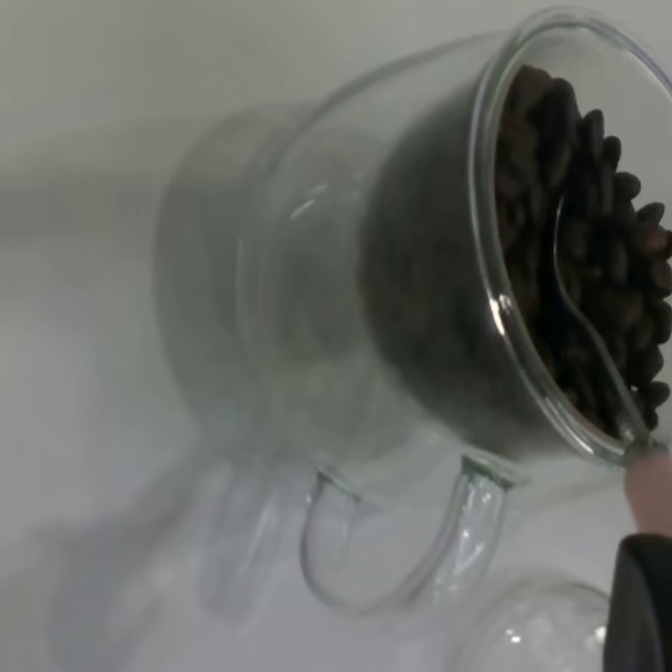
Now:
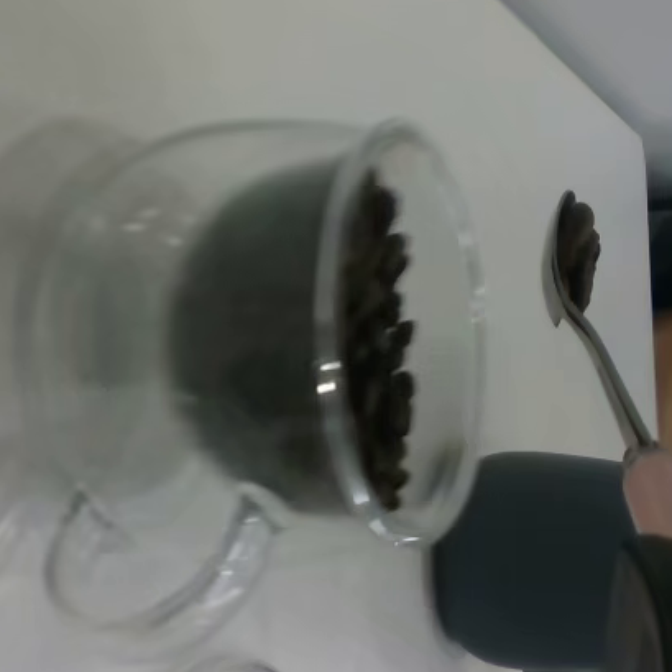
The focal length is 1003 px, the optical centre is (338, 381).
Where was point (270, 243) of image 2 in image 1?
[426, 197]
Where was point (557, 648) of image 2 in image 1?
out of view
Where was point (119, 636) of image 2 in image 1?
[407, 587]
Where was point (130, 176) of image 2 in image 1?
[308, 142]
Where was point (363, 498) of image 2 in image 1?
[586, 446]
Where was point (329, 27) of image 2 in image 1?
out of view
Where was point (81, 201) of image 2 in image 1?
[264, 185]
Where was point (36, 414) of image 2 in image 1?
[271, 404]
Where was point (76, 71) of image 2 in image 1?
[228, 57]
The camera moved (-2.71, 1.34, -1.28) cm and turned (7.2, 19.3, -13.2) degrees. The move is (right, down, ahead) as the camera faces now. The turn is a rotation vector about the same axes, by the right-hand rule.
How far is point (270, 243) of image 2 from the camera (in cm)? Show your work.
In image 1: (426, 197)
Lens distortion: small
Corrected for the turn = (426, 197) rotated by (-7.2, -19.3, 13.2) degrees = (113, 308)
Disparity in x = 113 − 270 = -157 px
Pixels from centre = 113 − 338 = -225 px
Depth = (focal length × move right − pixels from centre × move ahead) ÷ disparity = (1003 × (-2.71) − (-225) × (-1.28)) ÷ (-157) = (-2718.13 − 288) ÷ (-157) = -3006.13 ÷ (-157) = 19.1 cm
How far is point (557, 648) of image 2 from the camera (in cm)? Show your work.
In image 1: out of view, so can't triangulate
Depth ≈ 39.7 cm
